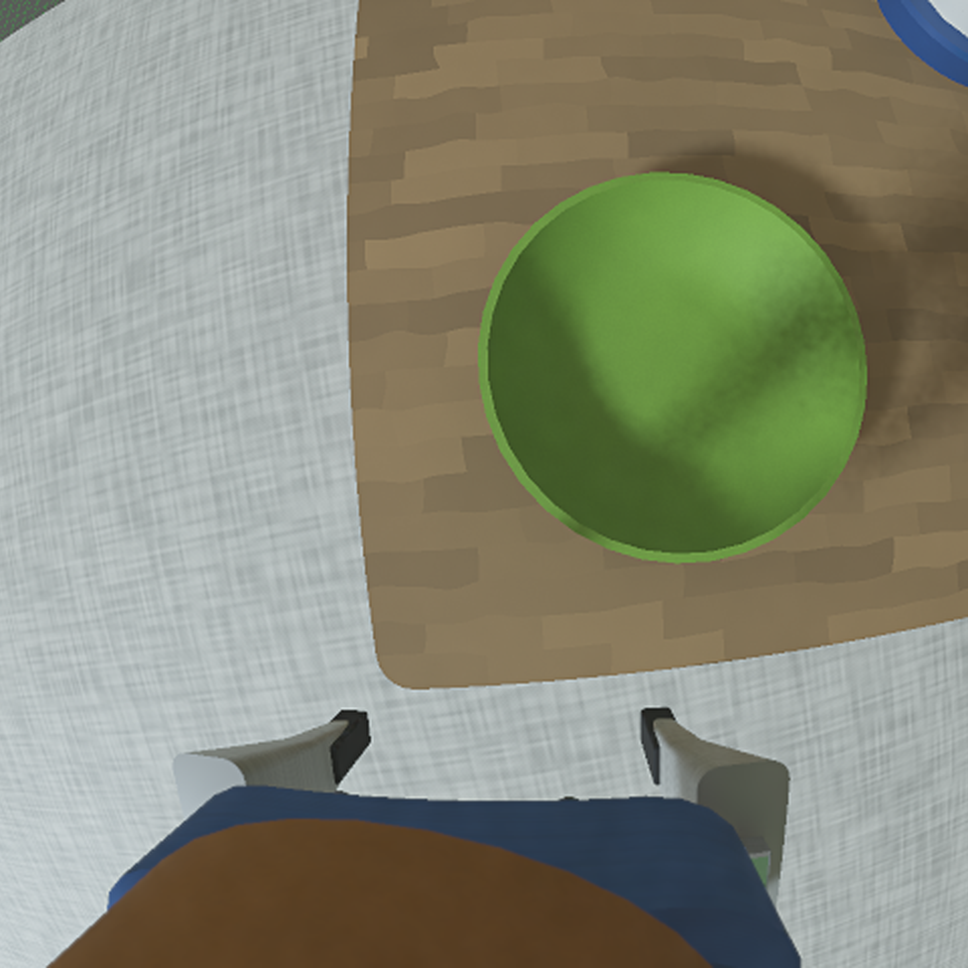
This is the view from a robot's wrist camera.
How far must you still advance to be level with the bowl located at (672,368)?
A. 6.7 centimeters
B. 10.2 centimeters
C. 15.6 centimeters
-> A. 6.7 centimeters
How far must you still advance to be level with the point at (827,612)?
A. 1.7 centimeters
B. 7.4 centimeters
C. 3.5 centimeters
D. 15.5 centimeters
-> B. 7.4 centimeters
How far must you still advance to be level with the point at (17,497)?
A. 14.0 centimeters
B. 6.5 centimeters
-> B. 6.5 centimeters
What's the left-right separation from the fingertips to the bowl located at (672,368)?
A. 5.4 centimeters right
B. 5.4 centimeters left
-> A. 5.4 centimeters right
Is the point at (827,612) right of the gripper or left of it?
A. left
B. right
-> B. right
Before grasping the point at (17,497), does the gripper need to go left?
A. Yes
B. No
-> A. Yes
